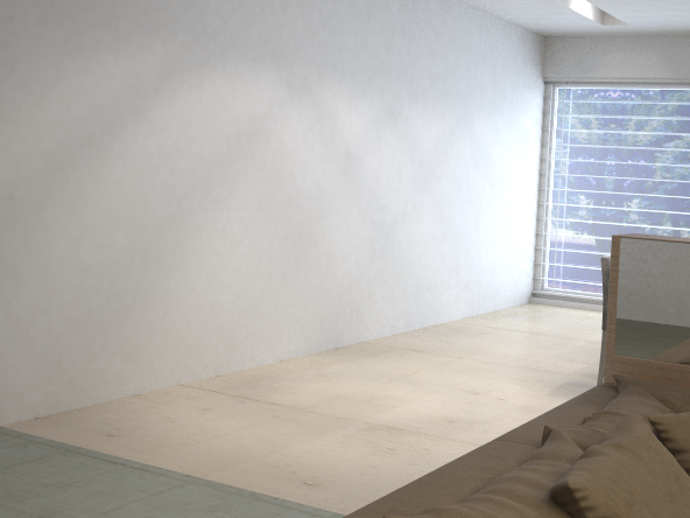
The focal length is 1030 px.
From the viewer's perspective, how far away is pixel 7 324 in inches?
170

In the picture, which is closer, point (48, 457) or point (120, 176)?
point (48, 457)

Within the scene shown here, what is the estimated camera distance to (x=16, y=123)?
422 cm

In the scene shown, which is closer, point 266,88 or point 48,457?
point 48,457

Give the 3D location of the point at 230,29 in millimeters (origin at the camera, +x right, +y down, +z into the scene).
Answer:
(-610, -1214, 5382)

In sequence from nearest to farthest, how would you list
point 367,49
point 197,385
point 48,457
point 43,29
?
point 48,457
point 43,29
point 197,385
point 367,49

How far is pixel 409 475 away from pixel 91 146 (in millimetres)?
2002

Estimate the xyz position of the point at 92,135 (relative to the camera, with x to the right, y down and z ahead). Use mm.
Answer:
(-1134, -552, 4603)

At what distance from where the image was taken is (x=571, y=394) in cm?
567

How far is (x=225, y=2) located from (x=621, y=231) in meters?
5.29

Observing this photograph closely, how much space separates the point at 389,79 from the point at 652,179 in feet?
11.2

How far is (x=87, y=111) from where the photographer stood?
4562mm

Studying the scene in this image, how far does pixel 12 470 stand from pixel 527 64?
6.59m

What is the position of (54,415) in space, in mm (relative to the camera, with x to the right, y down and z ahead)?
(-1260, 673, 4567)

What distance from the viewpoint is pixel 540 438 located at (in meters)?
2.12

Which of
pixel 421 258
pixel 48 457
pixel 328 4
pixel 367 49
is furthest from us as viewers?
pixel 421 258

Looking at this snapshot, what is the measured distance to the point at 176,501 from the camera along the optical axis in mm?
3555

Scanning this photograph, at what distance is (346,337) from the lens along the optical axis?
22.3ft

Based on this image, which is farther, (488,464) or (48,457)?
(48,457)

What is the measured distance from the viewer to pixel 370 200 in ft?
22.6

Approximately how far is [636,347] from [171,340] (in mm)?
2968

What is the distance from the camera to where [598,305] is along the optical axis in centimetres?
946

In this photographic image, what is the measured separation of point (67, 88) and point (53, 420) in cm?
142
